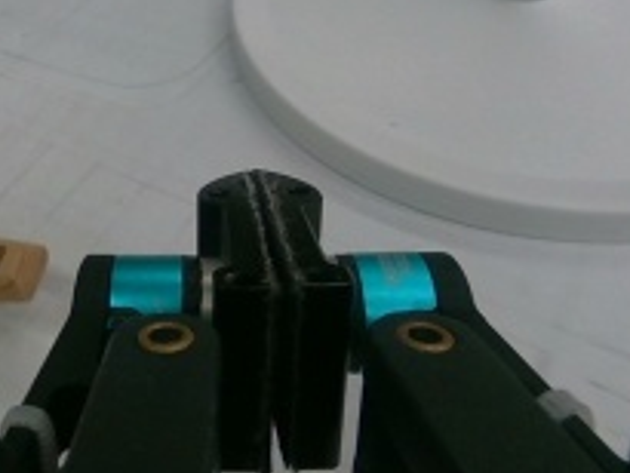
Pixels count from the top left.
The surface at (x=413, y=16) sits 23.6 cm from the camera.
The picture puts the surface at (x=606, y=360) at a depth of 17.3 cm.
For the surface at (x=333, y=16) versus the surface at (x=354, y=234), the deeper object is the surface at (x=333, y=16).
The range from the camera to the surface at (x=511, y=152) is 19.8 cm.
Looking at the surface at (x=622, y=142) and the surface at (x=404, y=262), the one further back is the surface at (x=622, y=142).
As the crow flies, the surface at (x=404, y=262) to the surface at (x=622, y=142) is 13.4 cm.
